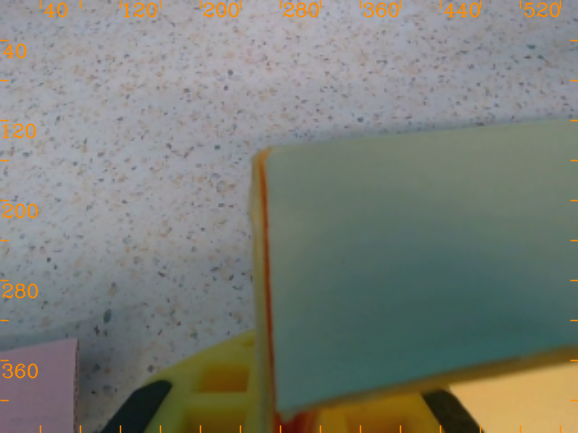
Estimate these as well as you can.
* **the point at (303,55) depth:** 8.0 inches
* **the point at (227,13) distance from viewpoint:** 8.8 inches
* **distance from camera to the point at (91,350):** 5.4 inches
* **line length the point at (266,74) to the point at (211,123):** 1.7 inches
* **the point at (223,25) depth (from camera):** 8.6 inches
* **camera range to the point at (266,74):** 7.8 inches
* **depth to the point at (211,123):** 7.3 inches
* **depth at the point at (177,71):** 8.0 inches
